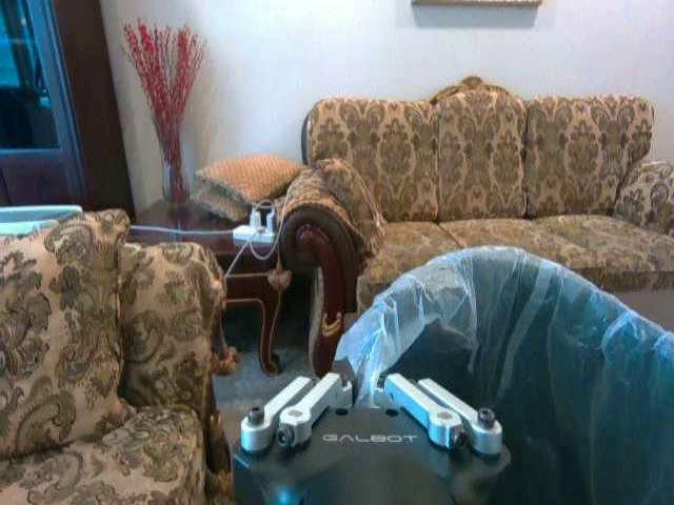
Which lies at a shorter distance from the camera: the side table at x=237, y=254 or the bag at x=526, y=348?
the bag

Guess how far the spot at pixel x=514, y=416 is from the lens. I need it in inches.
~10.5 in

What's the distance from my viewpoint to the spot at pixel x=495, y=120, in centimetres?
~189.4 cm

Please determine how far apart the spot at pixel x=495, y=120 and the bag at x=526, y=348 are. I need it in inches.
~74.2 in

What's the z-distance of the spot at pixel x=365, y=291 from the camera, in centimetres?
~136.6 cm

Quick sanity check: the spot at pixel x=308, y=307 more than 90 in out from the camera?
no

